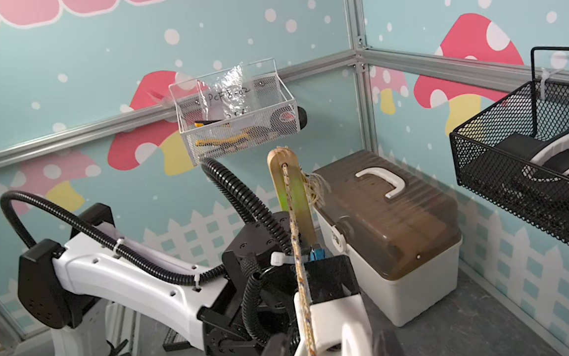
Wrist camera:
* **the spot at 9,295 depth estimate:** 0.88 m.
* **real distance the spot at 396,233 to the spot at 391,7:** 0.49 m.
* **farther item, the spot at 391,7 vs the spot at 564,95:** The spot at 391,7.
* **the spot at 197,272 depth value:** 0.38 m.
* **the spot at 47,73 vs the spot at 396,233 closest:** The spot at 396,233.
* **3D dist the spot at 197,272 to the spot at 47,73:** 0.60 m.
